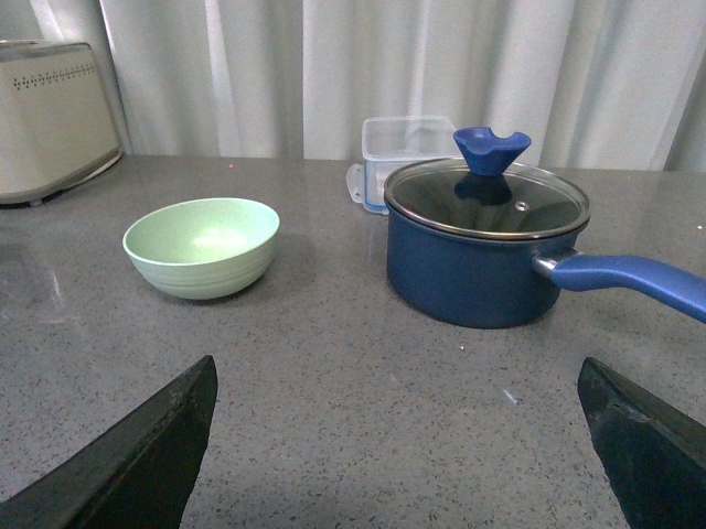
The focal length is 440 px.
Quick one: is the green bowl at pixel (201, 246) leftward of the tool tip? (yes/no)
Yes.
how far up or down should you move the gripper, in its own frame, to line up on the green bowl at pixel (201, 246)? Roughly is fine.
0.13 meters down.
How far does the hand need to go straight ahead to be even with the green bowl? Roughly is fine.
Roughly 0.31 meters.
